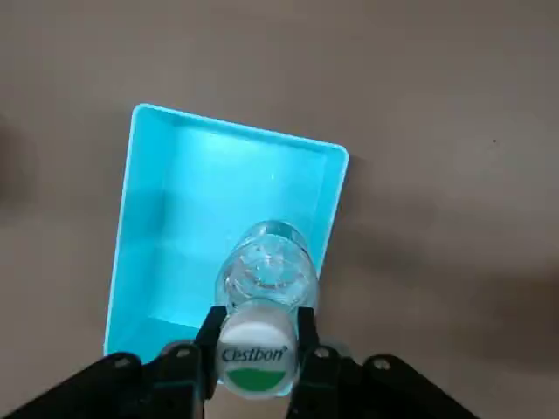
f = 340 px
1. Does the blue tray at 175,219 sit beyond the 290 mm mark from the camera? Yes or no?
Yes
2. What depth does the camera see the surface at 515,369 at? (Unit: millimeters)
I'd estimate 531 mm.
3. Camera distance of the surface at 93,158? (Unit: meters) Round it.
Around 0.48 m.
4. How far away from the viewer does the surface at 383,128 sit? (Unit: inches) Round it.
It's about 18 in away.
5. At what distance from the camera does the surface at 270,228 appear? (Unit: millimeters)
Depth: 207 mm.
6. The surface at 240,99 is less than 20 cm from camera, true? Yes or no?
No
